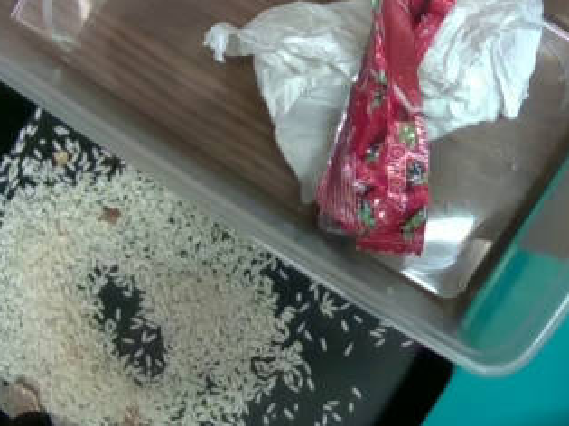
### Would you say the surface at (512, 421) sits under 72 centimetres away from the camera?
yep

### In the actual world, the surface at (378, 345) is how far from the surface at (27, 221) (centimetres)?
approximately 20.2 centimetres

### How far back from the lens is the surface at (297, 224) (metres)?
approximately 0.298 metres

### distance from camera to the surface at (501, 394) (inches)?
approximately 12.1 inches

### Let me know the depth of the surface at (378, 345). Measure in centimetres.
approximately 31.5 centimetres

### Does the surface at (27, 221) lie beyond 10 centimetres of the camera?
yep

